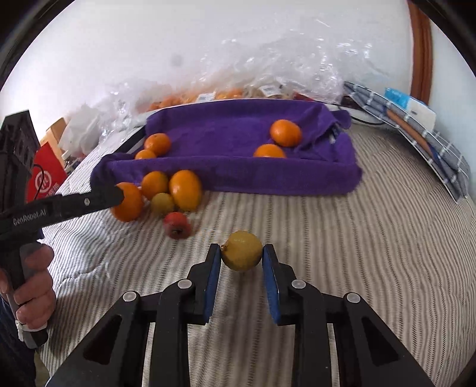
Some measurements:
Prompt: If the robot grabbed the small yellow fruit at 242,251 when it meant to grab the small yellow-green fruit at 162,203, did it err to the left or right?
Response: Right

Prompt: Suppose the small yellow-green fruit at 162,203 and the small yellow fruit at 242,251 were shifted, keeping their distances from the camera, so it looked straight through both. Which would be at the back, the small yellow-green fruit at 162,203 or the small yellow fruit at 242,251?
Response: The small yellow-green fruit

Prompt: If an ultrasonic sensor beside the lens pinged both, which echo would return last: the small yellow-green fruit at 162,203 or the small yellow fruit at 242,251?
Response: The small yellow-green fruit

